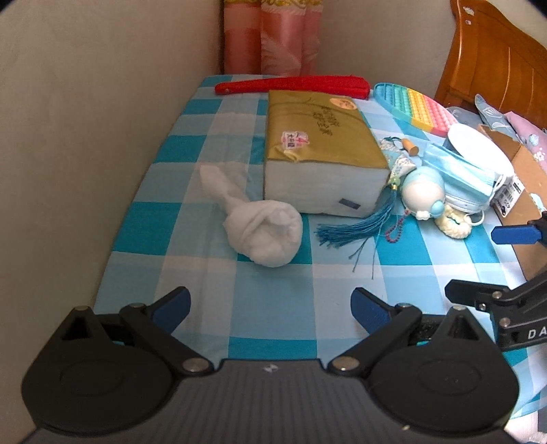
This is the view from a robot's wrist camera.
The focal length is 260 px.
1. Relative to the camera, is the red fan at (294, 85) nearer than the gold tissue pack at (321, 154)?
No.
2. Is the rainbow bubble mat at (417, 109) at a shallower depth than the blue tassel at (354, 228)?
No.
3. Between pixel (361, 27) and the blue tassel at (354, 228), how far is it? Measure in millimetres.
1110 millimetres.
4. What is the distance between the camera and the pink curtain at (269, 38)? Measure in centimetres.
43.1 centimetres.
